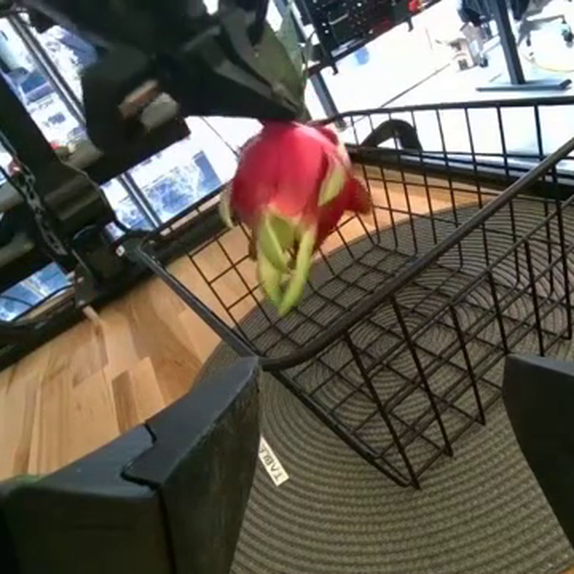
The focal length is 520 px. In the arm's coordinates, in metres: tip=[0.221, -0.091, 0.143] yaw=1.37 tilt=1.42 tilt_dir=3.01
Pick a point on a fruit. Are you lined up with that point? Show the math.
Fruit: pixel (289, 182)
Where the gripper would land if it went straight down: below the image
Error right in the image ~ -0.053 m
Error up in the image ~ 0.231 m
Image right, in the arm's axes = (cos(yaw), sin(yaw)) = (cos(1.37), sin(1.37)) = (0.199, 0.980)
Image up, in the arm's axes = (-sin(yaw), cos(yaw)) = (-0.980, 0.199)
Move = error right * image right + error up * image up = -0.053 * (0.199, 0.980) + 0.231 * (-0.980, 0.199) = (-0.237, -0.006) m
Target = tip + move = (0.221, -0.091) + (-0.237, -0.006) = (-0.016, -0.097) m
Length of the move = sqrt((-0.237)**2 + (-0.006)**2) = 0.237 m
Lined up (within 0.02 m)? 0.237 >= 0.02, so no
